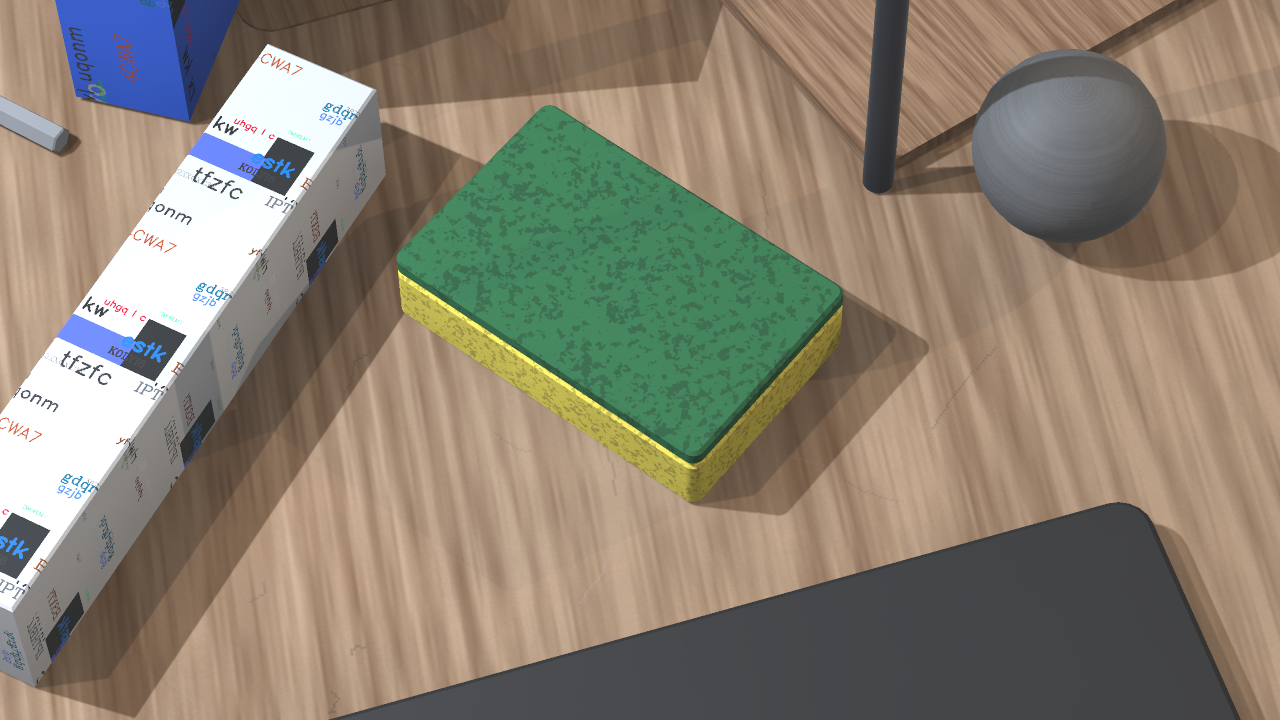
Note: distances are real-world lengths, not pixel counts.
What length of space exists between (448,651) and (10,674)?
0.121 m

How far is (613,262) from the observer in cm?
109.7

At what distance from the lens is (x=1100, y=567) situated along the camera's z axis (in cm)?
106.0

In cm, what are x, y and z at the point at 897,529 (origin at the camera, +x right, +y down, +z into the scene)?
(7.3, 4.8, 108.1)

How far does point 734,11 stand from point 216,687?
0.275 metres

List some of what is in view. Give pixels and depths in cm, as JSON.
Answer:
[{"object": "box", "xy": [172, 338], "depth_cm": 106.4}, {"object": "ball", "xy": [1069, 145], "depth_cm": 109.0}]

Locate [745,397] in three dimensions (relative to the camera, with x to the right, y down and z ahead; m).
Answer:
(0.030, 0.011, 1.072)

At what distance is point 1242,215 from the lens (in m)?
1.139

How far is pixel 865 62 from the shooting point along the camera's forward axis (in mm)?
1162

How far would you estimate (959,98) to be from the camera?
115.4cm

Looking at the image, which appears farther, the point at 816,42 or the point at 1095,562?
the point at 816,42

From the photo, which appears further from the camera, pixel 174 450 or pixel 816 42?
pixel 816 42

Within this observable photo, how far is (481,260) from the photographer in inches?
43.21

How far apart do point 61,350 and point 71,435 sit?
0.028 meters

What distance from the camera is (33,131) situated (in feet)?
3.773

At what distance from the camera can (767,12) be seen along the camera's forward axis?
117.2 centimetres

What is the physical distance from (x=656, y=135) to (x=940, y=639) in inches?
7.75
